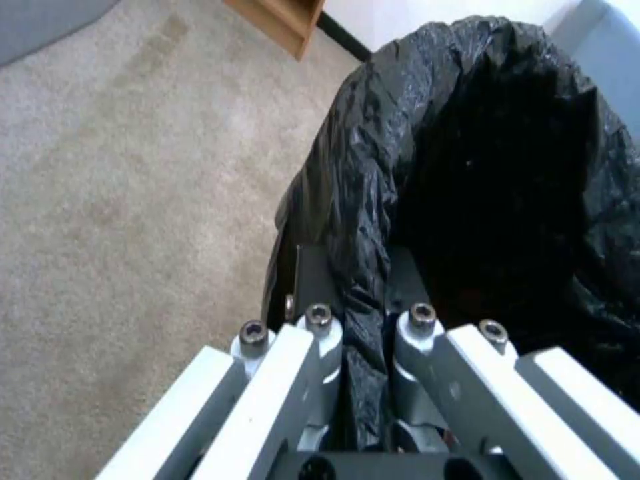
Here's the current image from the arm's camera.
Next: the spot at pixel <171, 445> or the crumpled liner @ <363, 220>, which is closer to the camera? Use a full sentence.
Comparing the spot at pixel <171, 445> with the crumpled liner @ <363, 220>, the nearer to the camera is the spot at pixel <171, 445>.

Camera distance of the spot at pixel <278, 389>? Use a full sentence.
In this image, the depth of the spot at pixel <278, 389> is roughly 0.070 metres.

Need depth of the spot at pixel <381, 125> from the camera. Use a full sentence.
Relative to the camera, the spot at pixel <381, 125> sits at a depth of 0.115 metres.

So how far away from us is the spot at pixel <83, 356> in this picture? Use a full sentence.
Along the camera's viewing axis, the spot at pixel <83, 356> is 0.333 metres out.

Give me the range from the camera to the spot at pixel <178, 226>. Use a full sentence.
The camera depth at the spot at pixel <178, 226> is 0.471 metres.

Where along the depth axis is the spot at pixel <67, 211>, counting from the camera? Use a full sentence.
From the lens, the spot at pixel <67, 211> is about 0.395 metres away.

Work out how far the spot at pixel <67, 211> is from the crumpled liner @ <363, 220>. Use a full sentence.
Between the spot at pixel <67, 211> and the crumpled liner @ <363, 220>, the distance is 0.437 metres.

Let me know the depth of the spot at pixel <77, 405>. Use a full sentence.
The camera depth at the spot at pixel <77, 405> is 0.311 metres.

